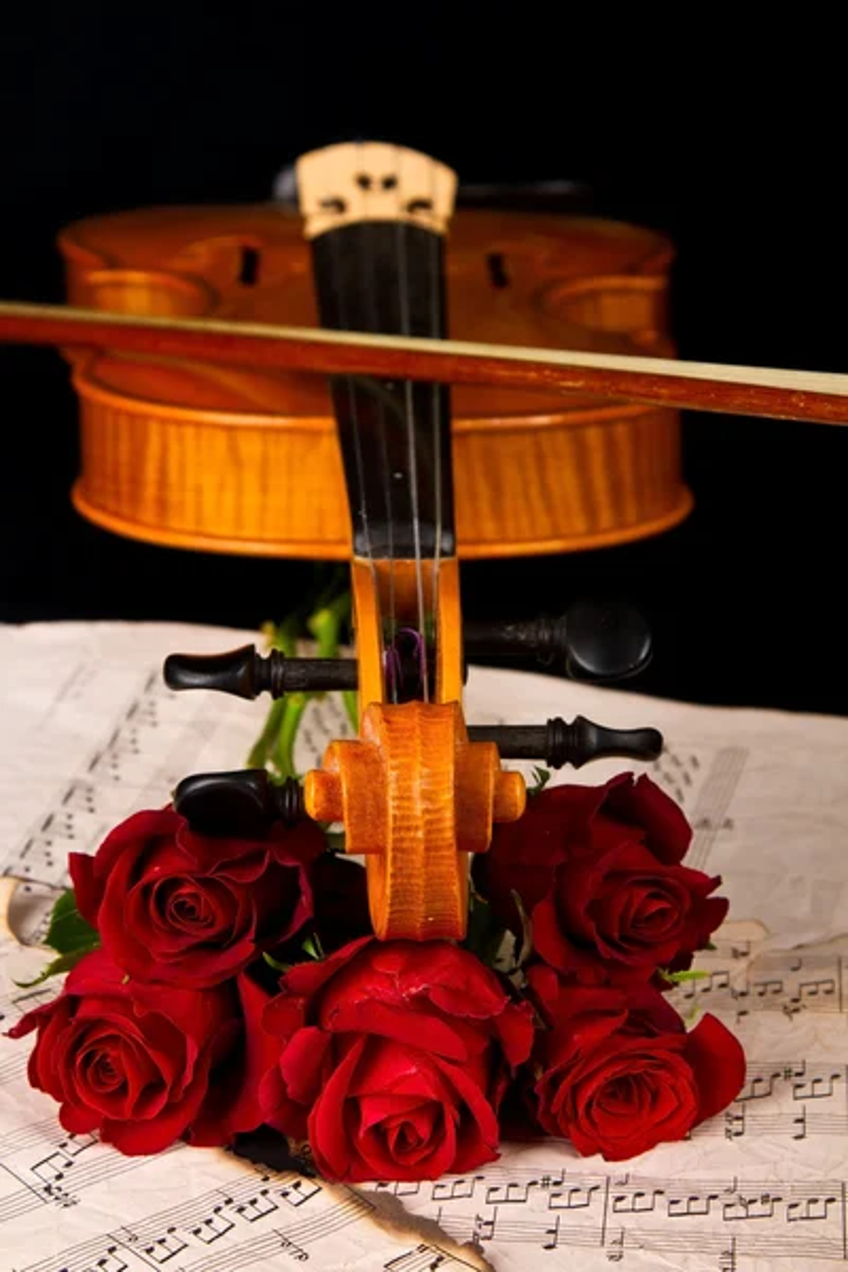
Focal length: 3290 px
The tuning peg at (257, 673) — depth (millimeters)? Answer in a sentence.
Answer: Seen from the camera, the tuning peg at (257, 673) lies at a depth of 842 mm.
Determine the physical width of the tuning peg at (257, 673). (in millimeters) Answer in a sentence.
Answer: Measured across, the tuning peg at (257, 673) comes to 12 mm.
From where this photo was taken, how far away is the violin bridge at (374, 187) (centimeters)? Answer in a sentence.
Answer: Relative to the camera, the violin bridge at (374, 187) sits at a depth of 101.0 cm.
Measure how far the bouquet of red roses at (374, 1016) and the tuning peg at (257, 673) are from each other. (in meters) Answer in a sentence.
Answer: The tuning peg at (257, 673) lies at a distance from the bouquet of red roses at (374, 1016) of about 0.101 m.
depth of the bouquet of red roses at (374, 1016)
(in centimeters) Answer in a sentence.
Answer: In this image, the depth of the bouquet of red roses at (374, 1016) is roughly 79.3 cm.
